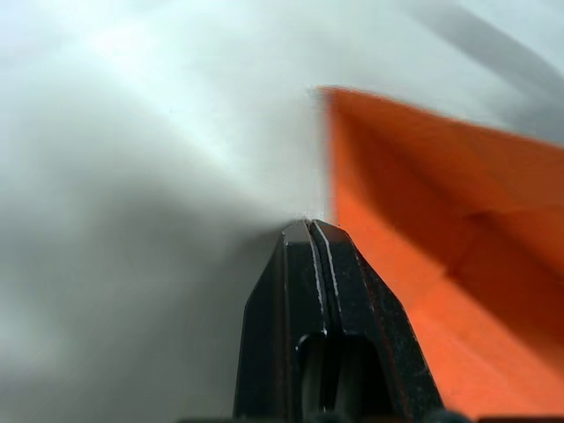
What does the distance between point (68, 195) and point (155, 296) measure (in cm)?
3.5

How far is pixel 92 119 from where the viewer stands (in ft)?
0.324

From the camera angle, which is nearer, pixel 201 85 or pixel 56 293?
pixel 56 293

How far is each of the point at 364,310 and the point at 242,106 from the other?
7.7 cm

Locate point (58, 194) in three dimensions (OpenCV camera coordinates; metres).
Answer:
(-0.057, -0.004, 0.088)

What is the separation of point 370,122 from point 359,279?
68 millimetres

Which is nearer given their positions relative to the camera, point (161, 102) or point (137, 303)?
point (137, 303)

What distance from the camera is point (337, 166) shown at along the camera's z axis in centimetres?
11.0

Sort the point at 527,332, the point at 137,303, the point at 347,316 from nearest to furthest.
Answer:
1. the point at 347,316
2. the point at 137,303
3. the point at 527,332

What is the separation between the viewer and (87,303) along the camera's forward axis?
0.259 ft

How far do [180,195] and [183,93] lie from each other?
0.039 metres

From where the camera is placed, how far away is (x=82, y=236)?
0.085 m

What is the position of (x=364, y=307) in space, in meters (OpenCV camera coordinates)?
(0.015, 0.018, 0.062)

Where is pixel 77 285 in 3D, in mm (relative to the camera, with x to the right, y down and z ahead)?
(-48, 17, 80)

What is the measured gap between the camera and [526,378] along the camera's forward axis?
0.098m

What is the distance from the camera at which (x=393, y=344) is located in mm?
59

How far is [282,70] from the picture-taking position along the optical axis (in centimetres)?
12.4

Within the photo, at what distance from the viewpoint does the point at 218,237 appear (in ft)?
0.303

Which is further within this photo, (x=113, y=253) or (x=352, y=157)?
(x=352, y=157)

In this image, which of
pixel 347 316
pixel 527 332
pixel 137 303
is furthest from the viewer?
pixel 527 332

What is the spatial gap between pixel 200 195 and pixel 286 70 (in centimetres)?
5.9

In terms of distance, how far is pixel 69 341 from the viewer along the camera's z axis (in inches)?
2.96

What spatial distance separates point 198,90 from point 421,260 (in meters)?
0.090
